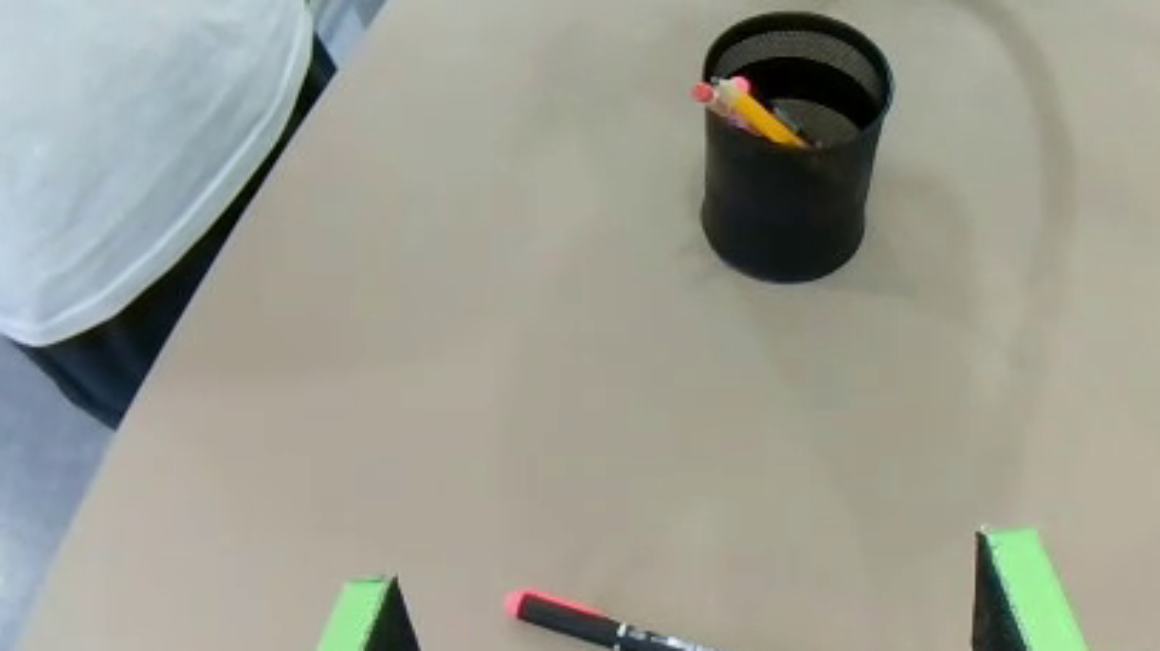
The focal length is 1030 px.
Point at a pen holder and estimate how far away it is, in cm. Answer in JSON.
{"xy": [791, 160], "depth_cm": 42.3}
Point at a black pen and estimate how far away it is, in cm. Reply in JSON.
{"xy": [675, 646], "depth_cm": 39.3}
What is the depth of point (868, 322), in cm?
48.4
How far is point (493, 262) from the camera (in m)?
0.507
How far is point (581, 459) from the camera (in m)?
0.450
